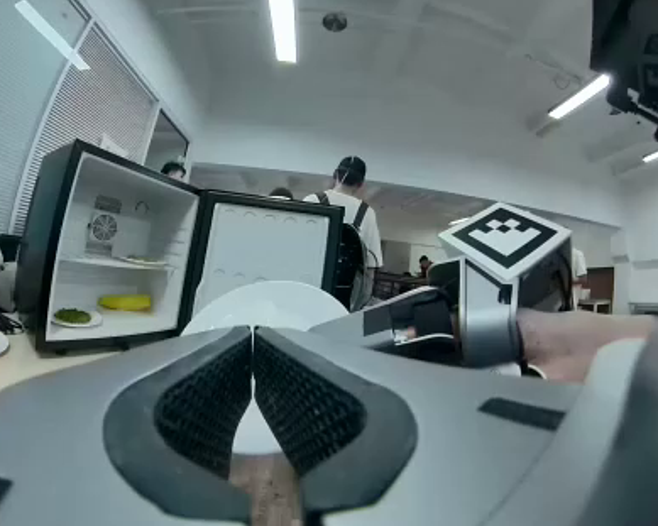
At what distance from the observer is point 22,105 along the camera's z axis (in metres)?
0.521

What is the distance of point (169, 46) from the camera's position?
1.614 m

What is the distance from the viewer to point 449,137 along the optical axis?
10.369 ft

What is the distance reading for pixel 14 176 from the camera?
62.9cm

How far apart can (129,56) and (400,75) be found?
3.197m

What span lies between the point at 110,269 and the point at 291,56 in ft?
7.569

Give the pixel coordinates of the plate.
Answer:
[273, 310]

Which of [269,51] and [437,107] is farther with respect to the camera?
[437,107]

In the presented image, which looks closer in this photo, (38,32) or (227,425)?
(227,425)

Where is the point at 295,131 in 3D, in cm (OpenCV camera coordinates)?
(-35.7, -163.3, 289.8)

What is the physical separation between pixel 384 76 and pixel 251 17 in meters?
1.895

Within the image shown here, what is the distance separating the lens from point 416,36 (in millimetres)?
2275

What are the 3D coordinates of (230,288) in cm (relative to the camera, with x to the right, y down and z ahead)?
(-26.9, 8.0, 69.3)

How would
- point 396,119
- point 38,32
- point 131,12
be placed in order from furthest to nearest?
1. point 396,119
2. point 131,12
3. point 38,32

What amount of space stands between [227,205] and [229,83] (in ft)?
10.457

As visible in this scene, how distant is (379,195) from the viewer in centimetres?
401.9

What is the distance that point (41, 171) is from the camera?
0.381 metres

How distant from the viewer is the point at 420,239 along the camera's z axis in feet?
14.652
